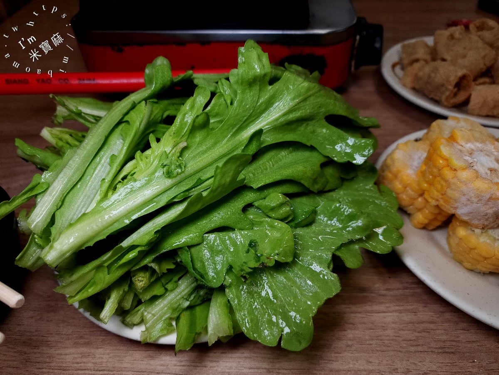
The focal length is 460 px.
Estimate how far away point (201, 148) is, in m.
0.298
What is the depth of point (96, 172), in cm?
30.5
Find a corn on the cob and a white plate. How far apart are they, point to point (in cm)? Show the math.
Corn on the cob: at (409, 185), depth: about 35.4 cm
White plate: at (135, 330), depth: about 30.2 cm
Gap across the image: about 22.0 cm
Depth gap = 35.4 - 30.2 = 5.2 cm
Straight-line distance = sqrt(gap across the image^2 + depth gap^2) = sqrt(22.0^2 + 5.2^2) = 22.6 cm
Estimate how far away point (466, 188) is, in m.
0.315
